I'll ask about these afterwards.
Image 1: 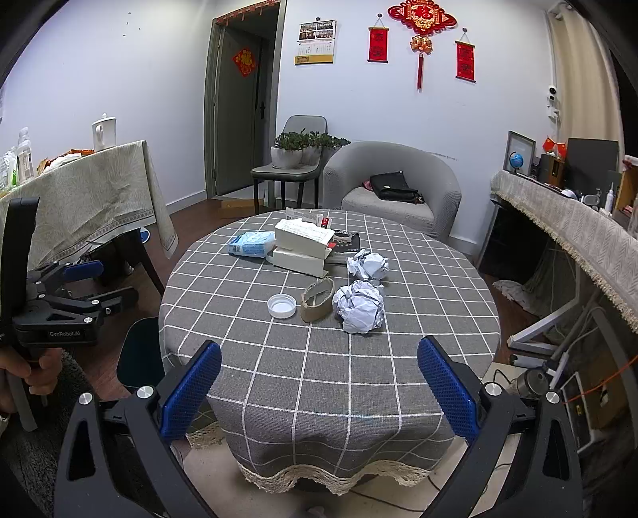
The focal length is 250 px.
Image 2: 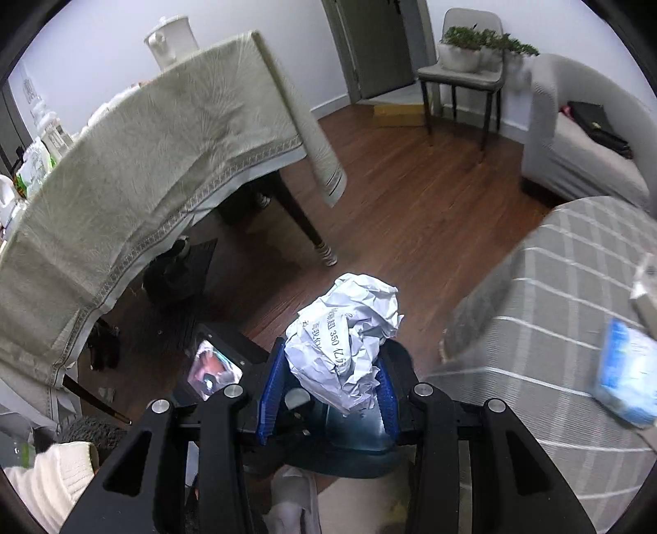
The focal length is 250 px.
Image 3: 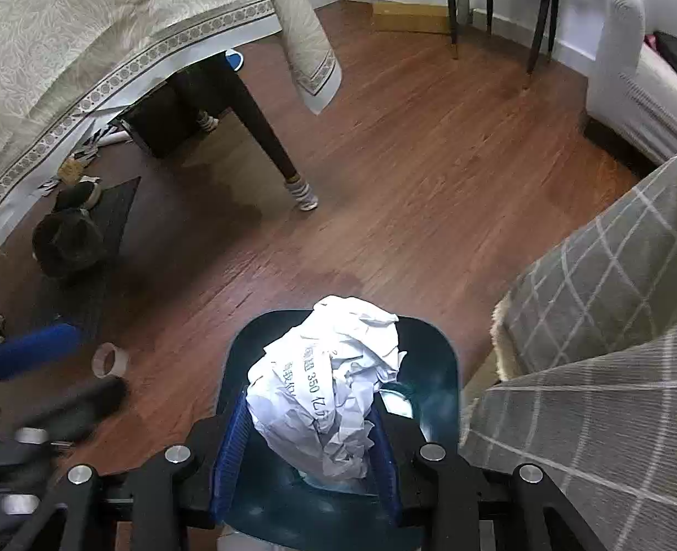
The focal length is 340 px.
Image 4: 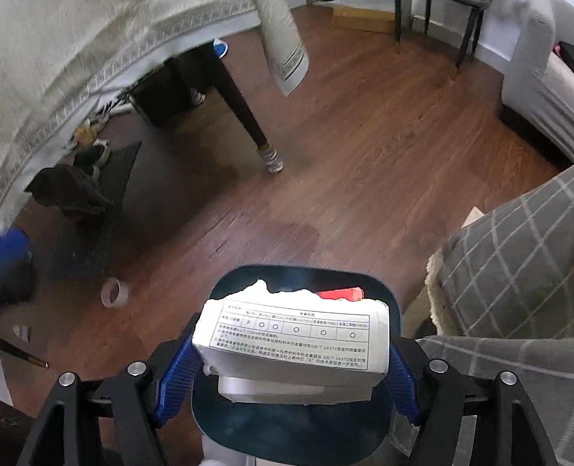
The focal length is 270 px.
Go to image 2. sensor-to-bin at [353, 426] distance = 532 millimeters
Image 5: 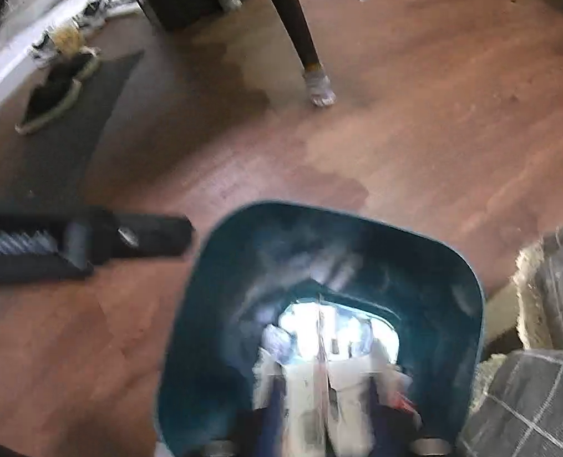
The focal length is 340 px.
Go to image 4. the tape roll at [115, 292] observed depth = 637 millimeters
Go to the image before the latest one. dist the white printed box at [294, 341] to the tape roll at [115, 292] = 752 millimeters
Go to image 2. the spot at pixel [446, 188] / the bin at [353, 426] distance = 958 millimeters
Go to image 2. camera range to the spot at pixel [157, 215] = 359 millimeters
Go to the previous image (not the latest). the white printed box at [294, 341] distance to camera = 92 millimeters
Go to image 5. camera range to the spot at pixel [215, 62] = 786 millimeters
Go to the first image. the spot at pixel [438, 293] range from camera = 308 millimeters
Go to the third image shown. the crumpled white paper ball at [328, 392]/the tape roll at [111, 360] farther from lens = the tape roll
